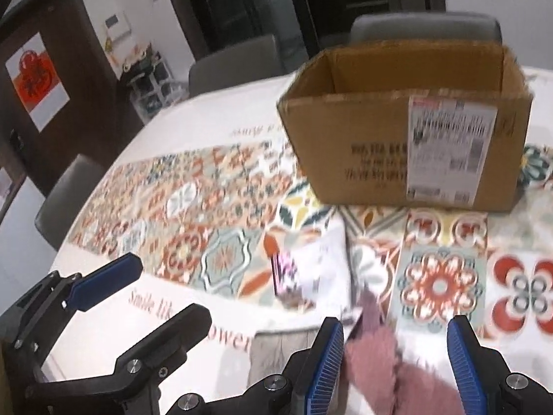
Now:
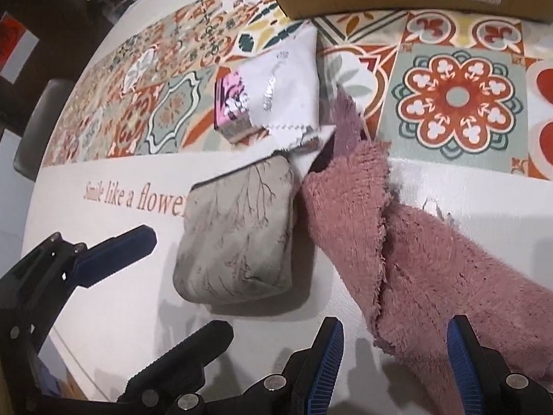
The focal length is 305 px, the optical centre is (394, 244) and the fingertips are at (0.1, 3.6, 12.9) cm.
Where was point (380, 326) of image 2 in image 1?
out of view
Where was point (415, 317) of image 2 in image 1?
out of view
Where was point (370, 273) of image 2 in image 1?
[386, 400]
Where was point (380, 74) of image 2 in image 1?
[389, 267]
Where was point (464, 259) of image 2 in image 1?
[442, 392]
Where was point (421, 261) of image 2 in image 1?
[415, 394]
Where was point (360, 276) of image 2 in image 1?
[380, 402]
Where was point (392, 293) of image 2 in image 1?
[399, 412]
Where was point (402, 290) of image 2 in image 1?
[405, 411]
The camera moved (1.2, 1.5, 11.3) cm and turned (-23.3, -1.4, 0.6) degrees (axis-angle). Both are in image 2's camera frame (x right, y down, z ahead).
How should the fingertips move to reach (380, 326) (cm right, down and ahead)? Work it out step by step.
Match in image 1: out of view, so can't triangulate
Depth ~ 13.6 cm
Right of the camera = (x - centre x) * depth / focal length = (380 - 394) * 13.6 / 305 = -0.6 cm
Down from the camera = (y - centre y) * depth / focal length = (326 - 244) * 13.6 / 305 = 3.7 cm
From the fingertips = (right, down, depth) - fingertips = (-0.6, 3.7, 13.6) - (0.1, 3.6, 12.9) = (-0.7, 0.1, 0.7) cm
Is that point where the fingertips would close? maybe
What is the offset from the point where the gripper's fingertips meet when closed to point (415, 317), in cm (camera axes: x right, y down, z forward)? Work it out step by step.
Match in image 1: out of view, so can't triangulate
Depth ~ 13.7 cm
Right of the camera = (x - centre x) * depth / focal length = (415 - 394) * 13.7 / 305 = 0.9 cm
Down from the camera = (y - centre y) * depth / focal length = (317 - 244) * 13.7 / 305 = 3.3 cm
From the fingertips = (right, down, depth) - fingertips = (0.9, 3.3, 13.7) - (0.1, 3.6, 12.9) = (0.8, -0.3, 0.8) cm
Is that point where the fingertips would close? maybe
